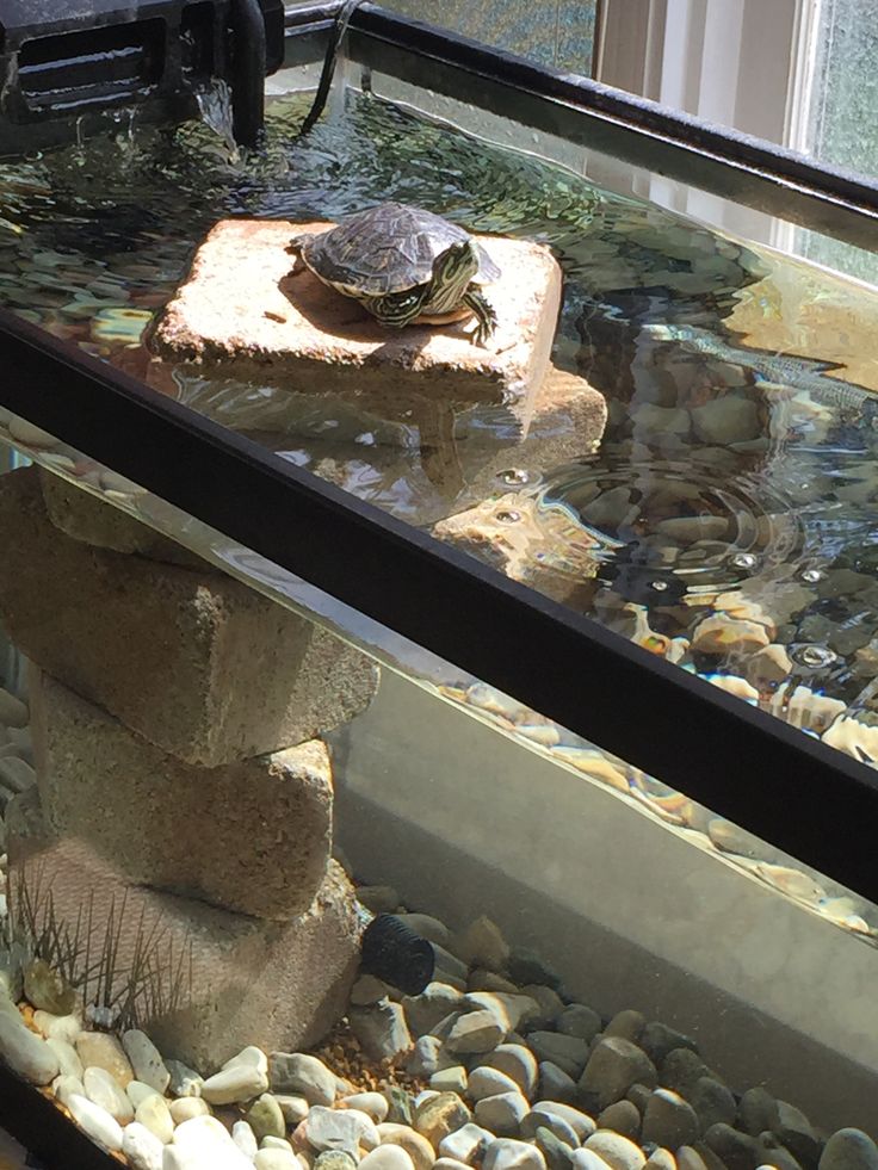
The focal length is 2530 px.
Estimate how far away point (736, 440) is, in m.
1.221
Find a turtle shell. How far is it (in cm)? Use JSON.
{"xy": [385, 251], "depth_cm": 130.7}
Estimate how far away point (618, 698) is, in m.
0.990
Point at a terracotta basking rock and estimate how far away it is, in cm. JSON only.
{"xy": [345, 338], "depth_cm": 128.8}
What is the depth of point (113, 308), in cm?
130.3
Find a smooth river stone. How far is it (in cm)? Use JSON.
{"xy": [616, 1070], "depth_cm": 114.9}
